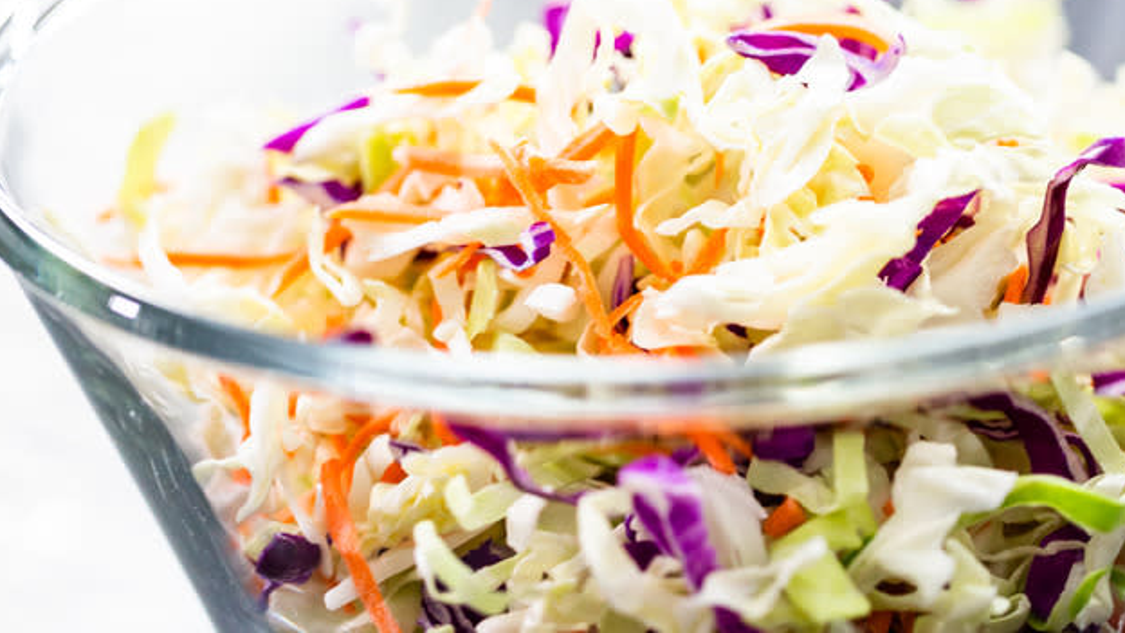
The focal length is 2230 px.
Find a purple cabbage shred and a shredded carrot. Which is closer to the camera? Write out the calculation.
Purple cabbage shred: at (507, 460), depth ≈ 31.8 cm
Shredded carrot: at (561, 244), depth ≈ 37.0 cm
Compare the depths: 31.8 < 37.0
Closer: purple cabbage shred
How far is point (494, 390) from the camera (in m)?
0.299
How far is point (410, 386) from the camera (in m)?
0.302
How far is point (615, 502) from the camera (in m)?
0.320
